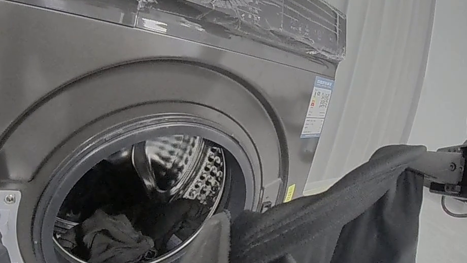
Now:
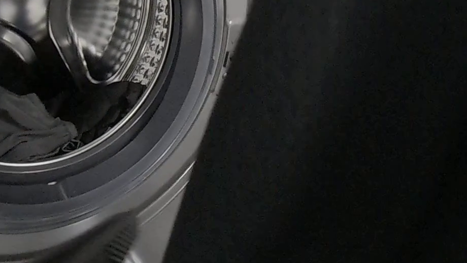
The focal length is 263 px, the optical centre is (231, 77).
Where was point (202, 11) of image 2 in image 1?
[245, 186]
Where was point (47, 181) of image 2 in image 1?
out of view
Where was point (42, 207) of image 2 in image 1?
out of view
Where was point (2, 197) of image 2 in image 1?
out of view
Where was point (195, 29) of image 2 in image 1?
[242, 193]
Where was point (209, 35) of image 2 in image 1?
[251, 197]
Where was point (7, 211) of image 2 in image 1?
out of view
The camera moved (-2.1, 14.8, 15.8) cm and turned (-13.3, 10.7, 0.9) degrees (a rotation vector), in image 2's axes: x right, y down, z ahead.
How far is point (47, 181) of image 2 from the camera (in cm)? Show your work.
Match in image 1: out of view, so can't triangulate
Depth by eye ≈ 25.0 cm
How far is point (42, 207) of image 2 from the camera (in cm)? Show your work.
Match in image 1: out of view, so can't triangulate
Depth by eye ≈ 21.0 cm
